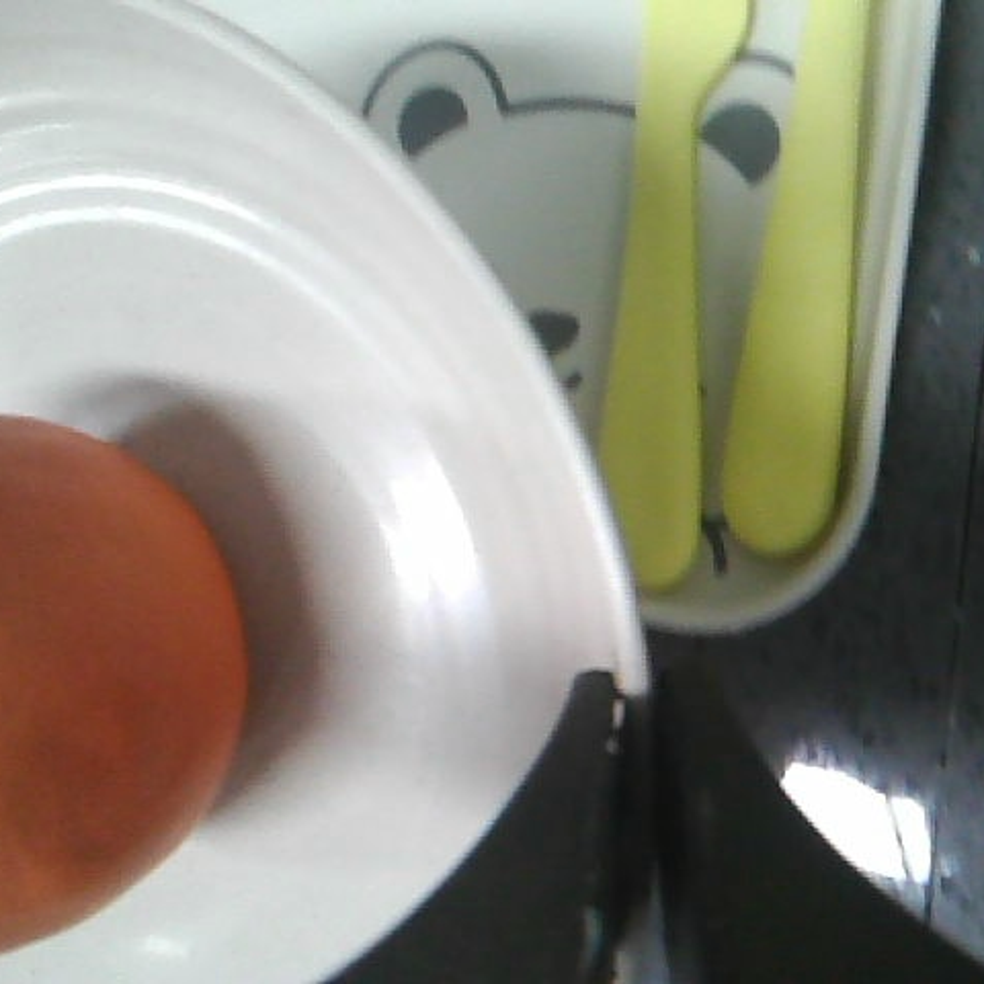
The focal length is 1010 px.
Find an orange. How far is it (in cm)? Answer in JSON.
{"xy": [115, 650], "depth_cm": 12.3}
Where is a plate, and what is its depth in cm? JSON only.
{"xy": [228, 292], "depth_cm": 14.0}
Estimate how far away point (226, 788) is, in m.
0.15
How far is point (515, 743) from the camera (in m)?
0.14
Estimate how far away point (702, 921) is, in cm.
6.8
